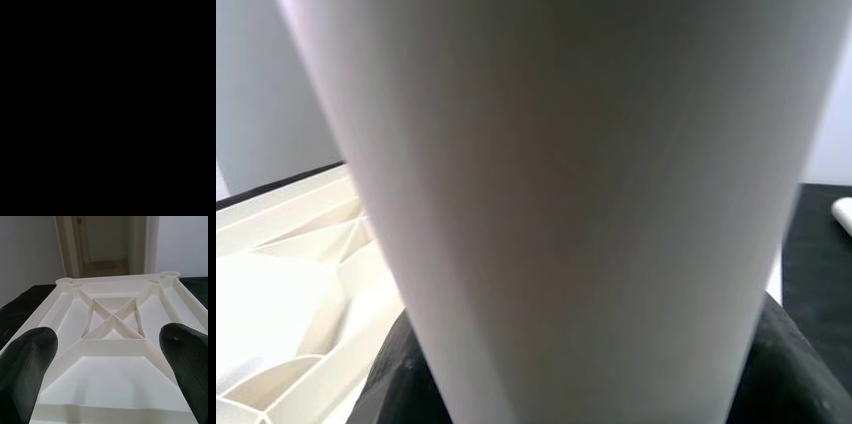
From where this photo was taken, how far away is the ribbed underside @ (113,325) (meters)? -> 0.311
From the camera, how far is point (48,347) (meters)? -> 0.088
which is deeper point (188,335) or point (134,392) -> point (134,392)
